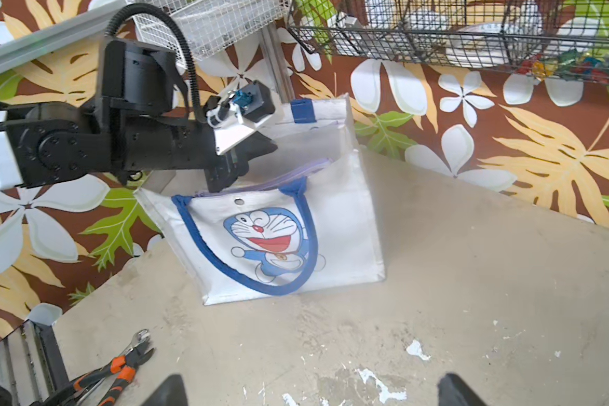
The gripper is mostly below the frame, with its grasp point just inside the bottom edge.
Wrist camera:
[request] Quick check: fingertips to the canvas bag at x=352, y=220, along the approach axis, how far (millimetres)? Roughly is fine.
[reply] The canvas bag at x=352, y=220: 363 millimetres.
[request] Is the canvas bag at x=352, y=220 to your left, gripper-wise? Write 1 for yes and 0 for no.
[reply] 0
